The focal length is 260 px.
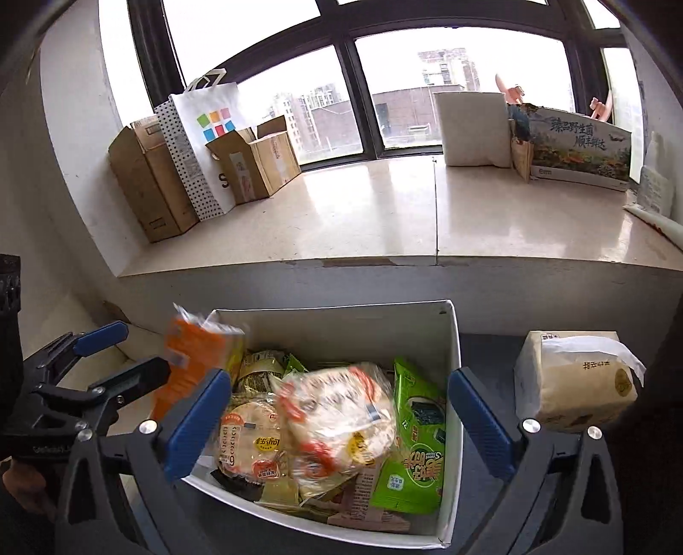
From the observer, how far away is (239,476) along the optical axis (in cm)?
19.2

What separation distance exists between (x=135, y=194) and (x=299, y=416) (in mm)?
840

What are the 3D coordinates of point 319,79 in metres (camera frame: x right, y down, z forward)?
(-0.054, -0.664, 0.601)

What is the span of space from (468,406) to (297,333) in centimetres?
23.2

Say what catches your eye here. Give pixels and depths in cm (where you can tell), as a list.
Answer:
- paper-wrapped pack (576, 384)
- orange pack (192, 354): 21.7 cm
- white open box (333, 312): 26.6 cm
- green seaweed pack (410, 453): 18.3 cm

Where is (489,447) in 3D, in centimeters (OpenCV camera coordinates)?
(5.3, 5.3, 6.9)

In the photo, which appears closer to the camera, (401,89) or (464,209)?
(464,209)

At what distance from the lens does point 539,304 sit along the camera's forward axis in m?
0.252

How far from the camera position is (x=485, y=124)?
40.3 centimetres

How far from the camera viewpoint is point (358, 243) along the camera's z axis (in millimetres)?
332

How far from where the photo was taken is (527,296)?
0.254 meters

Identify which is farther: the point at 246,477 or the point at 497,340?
the point at 497,340

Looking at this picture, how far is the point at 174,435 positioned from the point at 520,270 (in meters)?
0.318

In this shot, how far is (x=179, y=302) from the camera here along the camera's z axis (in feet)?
1.772

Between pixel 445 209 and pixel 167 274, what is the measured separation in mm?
545

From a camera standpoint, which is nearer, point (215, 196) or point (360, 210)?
point (360, 210)

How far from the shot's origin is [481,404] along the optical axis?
3.14 inches

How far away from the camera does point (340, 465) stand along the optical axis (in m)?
0.159
